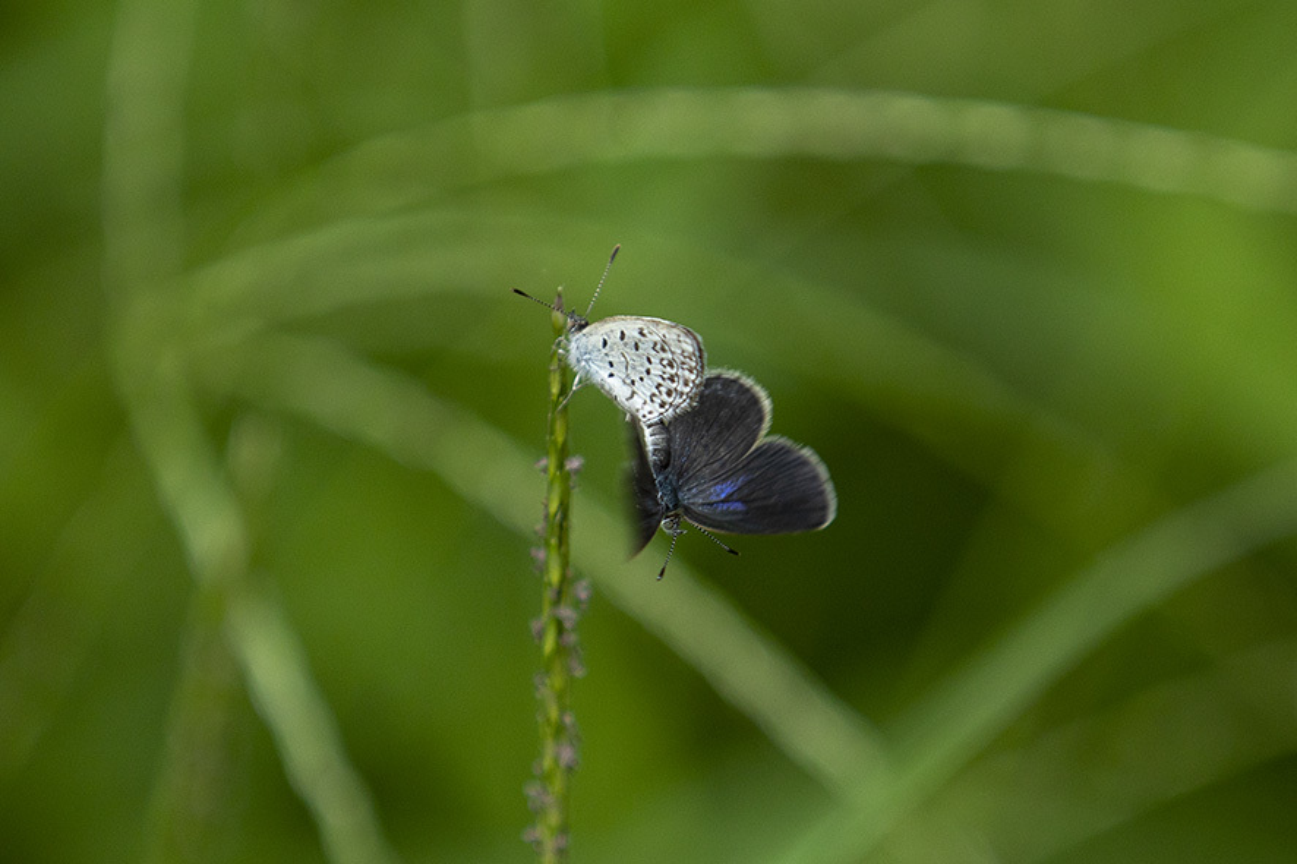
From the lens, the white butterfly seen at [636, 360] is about 10.9 cm away.
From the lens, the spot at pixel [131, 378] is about 13.7 cm away.
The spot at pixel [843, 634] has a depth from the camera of 14.3 cm.
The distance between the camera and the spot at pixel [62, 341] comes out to 14.4 cm.
